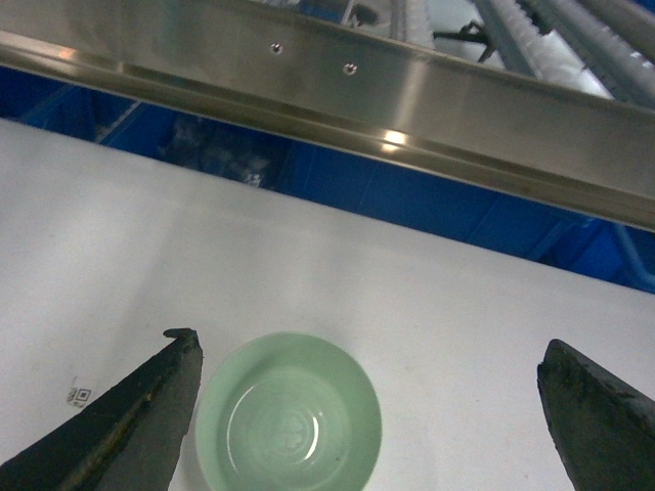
The fingertips would come level with the bowl located at (288, 426) after a forward move of 117 mm.
I need to move sideways to line up with the bowl located at (288, 426), and the move is 46 mm left.
In the gripper's camera frame, the direction toward the bowl located at (288, 426) is down.
